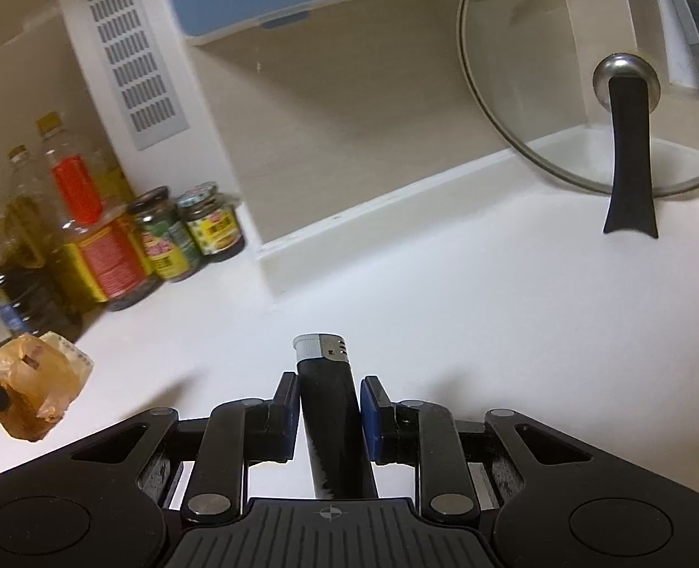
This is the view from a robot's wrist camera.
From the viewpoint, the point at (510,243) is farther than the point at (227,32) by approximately 13.5 centimeters.
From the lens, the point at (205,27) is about 23.8 centimeters away.
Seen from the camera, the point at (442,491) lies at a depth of 6.2 centimeters.
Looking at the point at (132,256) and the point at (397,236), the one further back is the point at (132,256).
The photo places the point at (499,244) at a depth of 39.6 centimeters.
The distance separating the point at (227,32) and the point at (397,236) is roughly 26.3 centimeters.
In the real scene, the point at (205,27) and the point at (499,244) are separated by 32.8 centimeters, point to point.
